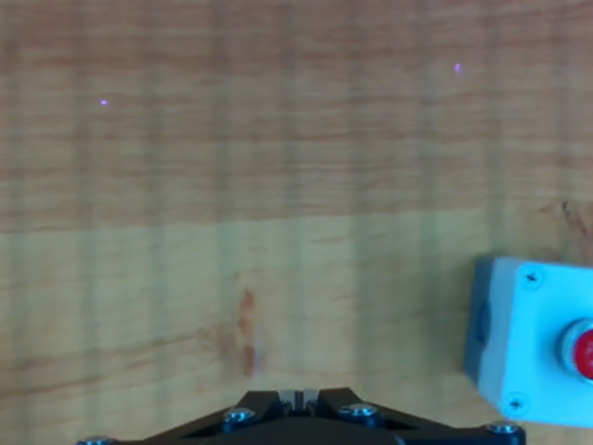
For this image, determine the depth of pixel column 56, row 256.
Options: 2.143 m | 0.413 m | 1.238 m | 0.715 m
0.413 m
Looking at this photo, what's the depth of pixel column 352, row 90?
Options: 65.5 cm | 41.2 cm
41.2 cm
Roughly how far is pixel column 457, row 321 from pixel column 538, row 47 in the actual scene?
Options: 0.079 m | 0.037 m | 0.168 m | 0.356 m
0.168 m
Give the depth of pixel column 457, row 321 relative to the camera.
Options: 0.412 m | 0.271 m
0.412 m
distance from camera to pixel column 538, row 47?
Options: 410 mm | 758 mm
410 mm
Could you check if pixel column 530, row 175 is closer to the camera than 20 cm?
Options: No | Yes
No
